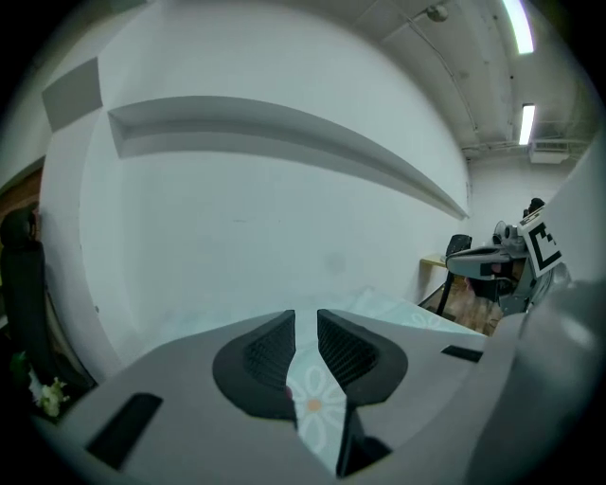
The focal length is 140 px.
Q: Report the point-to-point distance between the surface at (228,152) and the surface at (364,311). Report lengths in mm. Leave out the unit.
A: 784
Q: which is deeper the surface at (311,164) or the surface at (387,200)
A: surface at (387,200)
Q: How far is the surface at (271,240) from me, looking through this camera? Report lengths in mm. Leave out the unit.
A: 614
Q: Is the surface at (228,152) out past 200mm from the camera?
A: Yes
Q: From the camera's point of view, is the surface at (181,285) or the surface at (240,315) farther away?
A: surface at (181,285)
